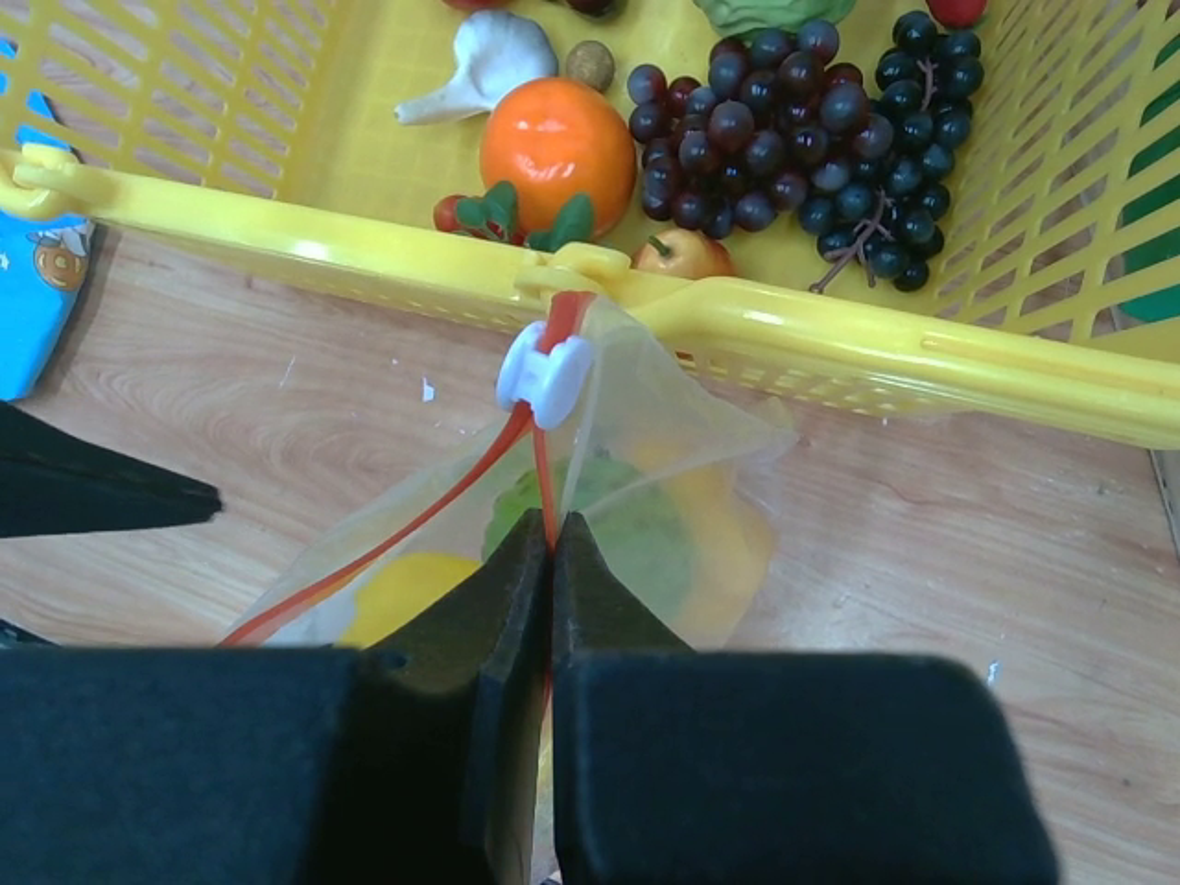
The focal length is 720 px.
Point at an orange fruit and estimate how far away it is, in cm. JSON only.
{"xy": [555, 137], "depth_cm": 35.3}
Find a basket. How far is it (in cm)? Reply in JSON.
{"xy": [235, 133], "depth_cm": 39.5}
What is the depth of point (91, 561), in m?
0.453
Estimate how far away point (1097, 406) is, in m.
0.135
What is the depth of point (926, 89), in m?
0.352
